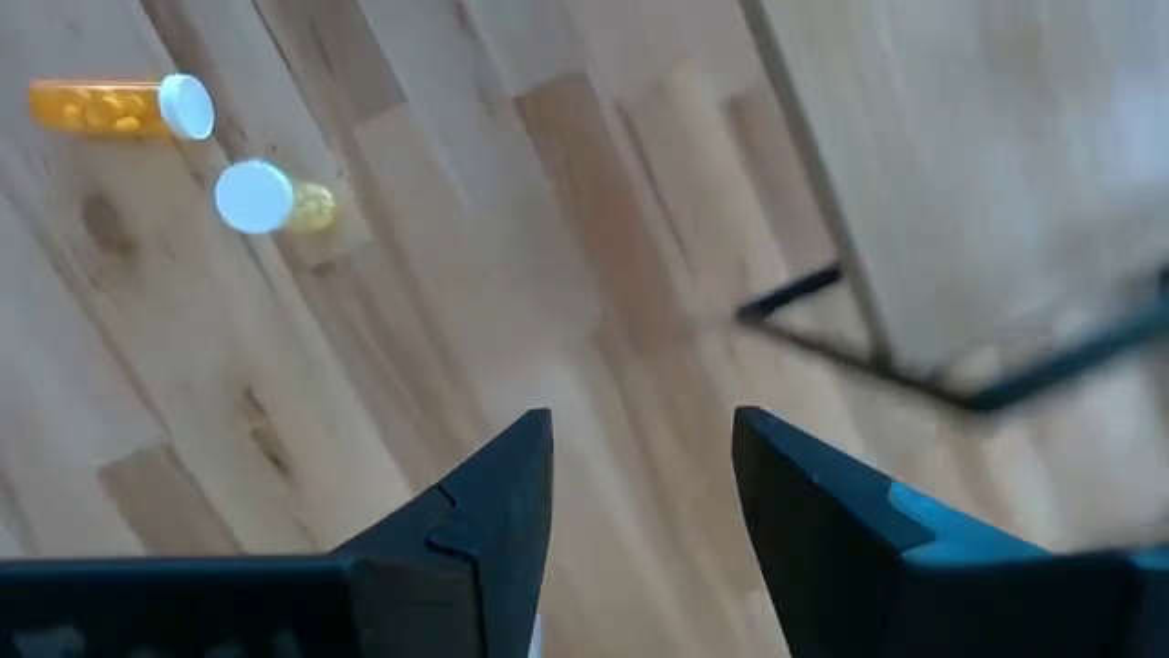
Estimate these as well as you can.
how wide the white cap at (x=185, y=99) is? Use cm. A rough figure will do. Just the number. 2
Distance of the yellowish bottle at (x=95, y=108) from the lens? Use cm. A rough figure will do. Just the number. 26
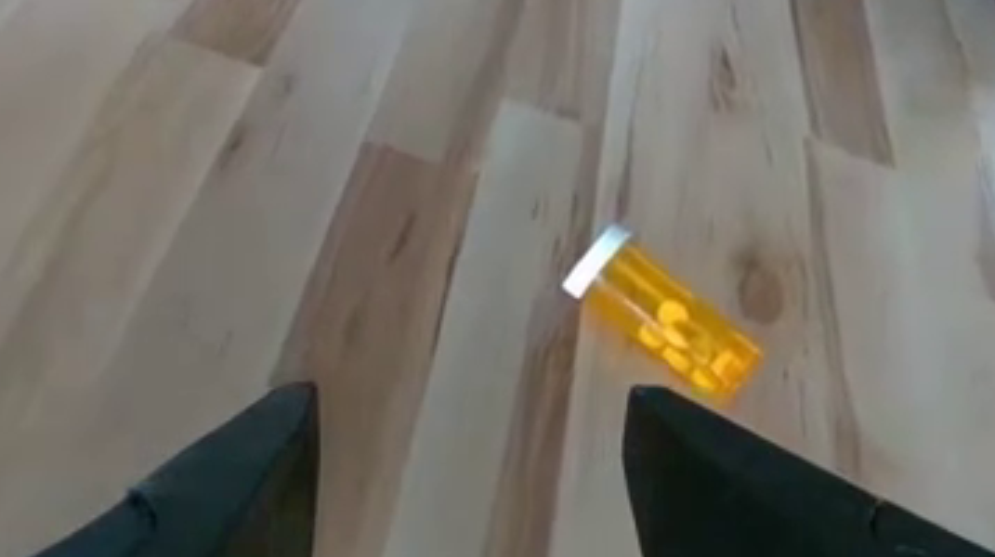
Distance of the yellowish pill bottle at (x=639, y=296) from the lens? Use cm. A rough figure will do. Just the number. 30
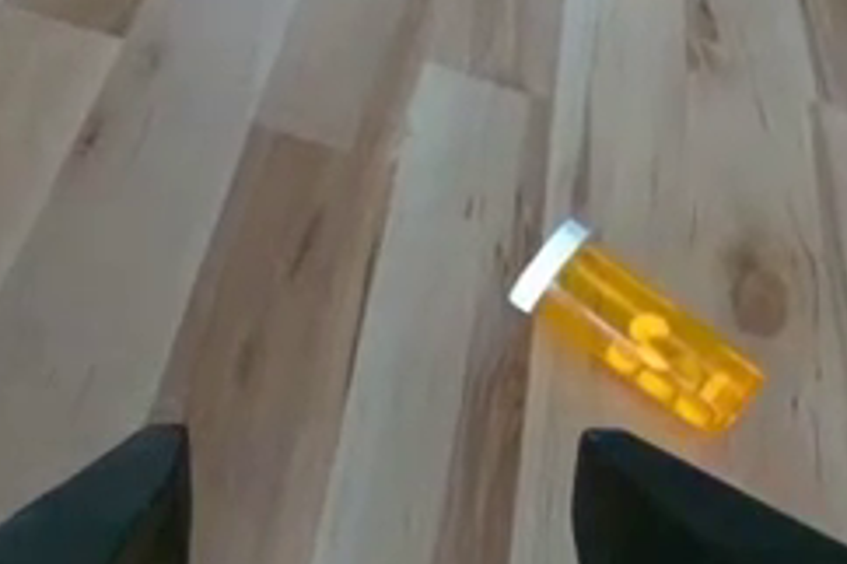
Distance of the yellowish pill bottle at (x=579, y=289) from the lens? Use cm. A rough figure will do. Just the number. 30
